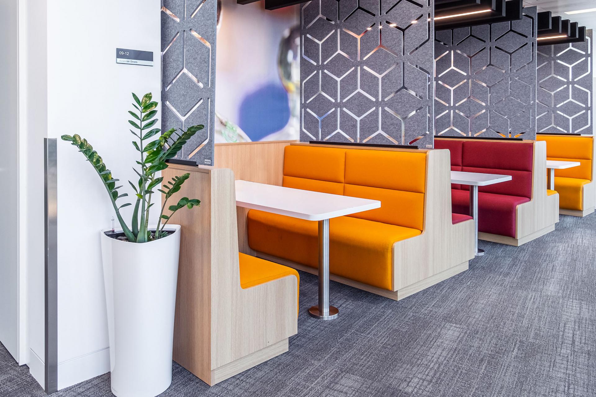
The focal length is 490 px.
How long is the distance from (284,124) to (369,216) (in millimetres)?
1324

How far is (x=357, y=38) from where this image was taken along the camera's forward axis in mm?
3951

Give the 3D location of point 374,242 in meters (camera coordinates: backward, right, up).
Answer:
(-3.13, 0.49, -0.28)

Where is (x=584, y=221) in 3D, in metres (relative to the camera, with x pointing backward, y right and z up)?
(-5.80, 3.40, -0.27)

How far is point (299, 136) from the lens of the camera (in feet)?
14.9

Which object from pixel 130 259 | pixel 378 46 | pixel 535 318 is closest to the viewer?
pixel 130 259

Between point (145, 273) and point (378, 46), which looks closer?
point (145, 273)

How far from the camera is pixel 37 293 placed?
2.20 meters

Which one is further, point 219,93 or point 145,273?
point 219,93

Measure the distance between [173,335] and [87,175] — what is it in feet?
2.81

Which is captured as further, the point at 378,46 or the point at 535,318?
the point at 378,46

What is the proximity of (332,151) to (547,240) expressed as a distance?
2.52m

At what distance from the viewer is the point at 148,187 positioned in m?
2.03

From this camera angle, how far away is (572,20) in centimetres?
635

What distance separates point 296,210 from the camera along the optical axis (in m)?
2.57

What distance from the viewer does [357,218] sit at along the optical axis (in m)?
3.67

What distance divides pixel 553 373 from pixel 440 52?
4.31m

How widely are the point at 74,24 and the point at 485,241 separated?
415cm

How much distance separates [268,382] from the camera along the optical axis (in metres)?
2.19

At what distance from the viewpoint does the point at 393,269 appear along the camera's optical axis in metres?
3.07

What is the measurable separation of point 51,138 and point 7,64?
22.8 inches

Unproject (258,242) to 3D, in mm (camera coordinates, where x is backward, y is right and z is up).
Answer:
(-4066, -333, -366)

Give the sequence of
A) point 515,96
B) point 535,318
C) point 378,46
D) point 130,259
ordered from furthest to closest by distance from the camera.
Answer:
point 515,96
point 378,46
point 535,318
point 130,259
